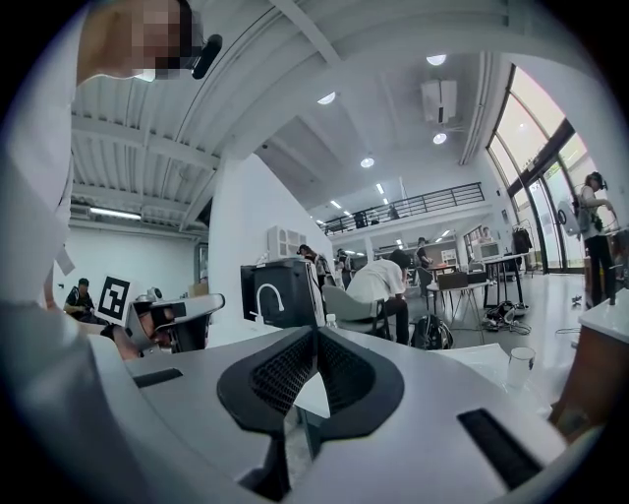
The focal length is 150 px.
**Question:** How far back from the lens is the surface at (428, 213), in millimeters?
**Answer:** 4796 millimeters

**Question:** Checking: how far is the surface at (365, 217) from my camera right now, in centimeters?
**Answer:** 654.0 centimeters

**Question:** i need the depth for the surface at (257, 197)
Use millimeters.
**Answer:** 2884 millimeters

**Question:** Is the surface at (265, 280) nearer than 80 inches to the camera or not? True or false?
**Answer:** true

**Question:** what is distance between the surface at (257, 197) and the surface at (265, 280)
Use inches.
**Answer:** 84.5 inches

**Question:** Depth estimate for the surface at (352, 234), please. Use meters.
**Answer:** 6.486 meters

